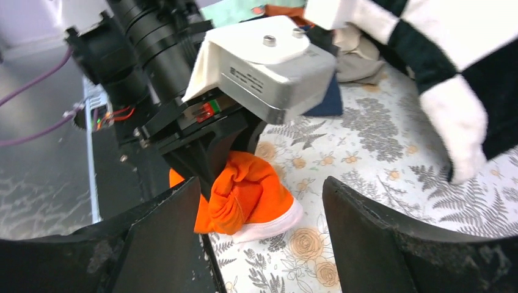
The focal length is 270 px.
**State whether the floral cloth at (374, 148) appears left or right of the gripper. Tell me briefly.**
The floral cloth at (374, 148) lies to the gripper's right.

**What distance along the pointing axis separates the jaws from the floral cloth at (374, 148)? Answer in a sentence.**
For the fingertips to be even with the floral cloth at (374, 148), the arm must advance 177 millimetres.

